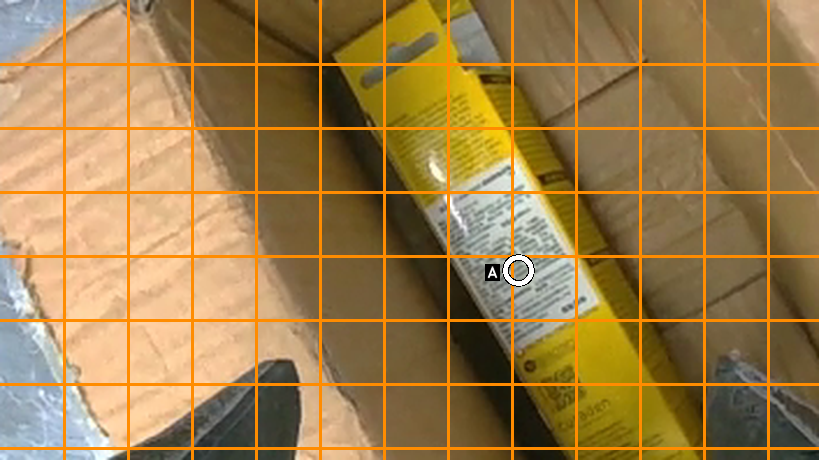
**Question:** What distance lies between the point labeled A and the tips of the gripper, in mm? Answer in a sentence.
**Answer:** The point labeled A lies roughly 138 mm from the fingertips.

